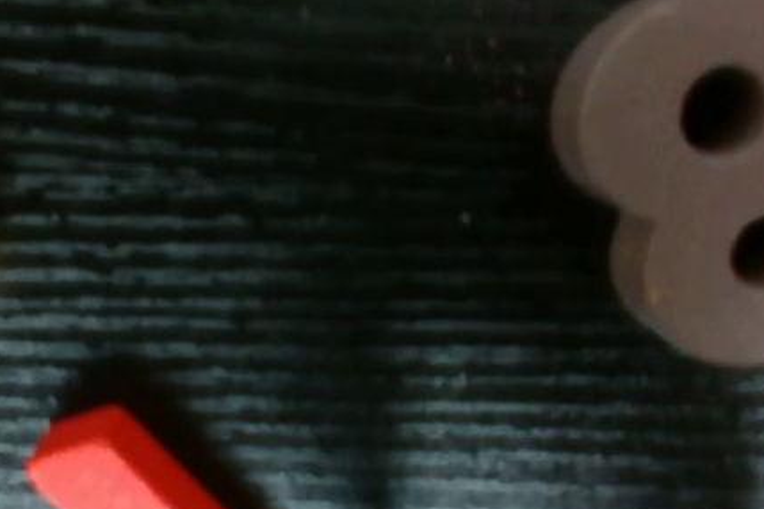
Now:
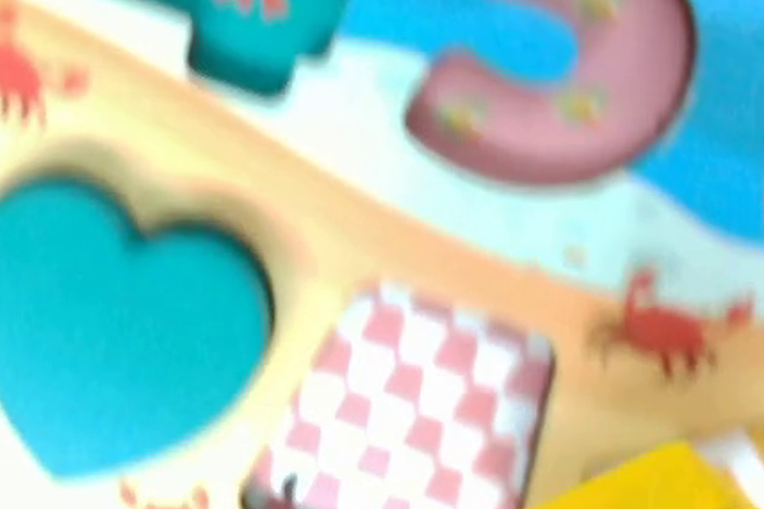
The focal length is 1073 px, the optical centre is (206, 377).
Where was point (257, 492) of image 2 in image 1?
out of view
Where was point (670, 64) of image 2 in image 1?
out of view
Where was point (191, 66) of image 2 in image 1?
out of view
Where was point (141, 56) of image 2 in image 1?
out of view
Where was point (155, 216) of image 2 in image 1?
out of view
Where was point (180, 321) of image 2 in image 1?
out of view
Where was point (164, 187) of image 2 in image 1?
out of view
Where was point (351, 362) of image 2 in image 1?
out of view
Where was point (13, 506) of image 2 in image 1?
out of view
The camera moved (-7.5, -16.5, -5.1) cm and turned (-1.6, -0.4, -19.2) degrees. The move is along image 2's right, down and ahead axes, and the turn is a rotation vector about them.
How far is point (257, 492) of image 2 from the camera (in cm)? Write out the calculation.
In image 1: out of view, so can't triangulate
Estimated depth ≈ 12.9 cm
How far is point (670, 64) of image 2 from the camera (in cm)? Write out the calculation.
In image 1: out of view, so can't triangulate
Estimated depth ≈ 11.0 cm
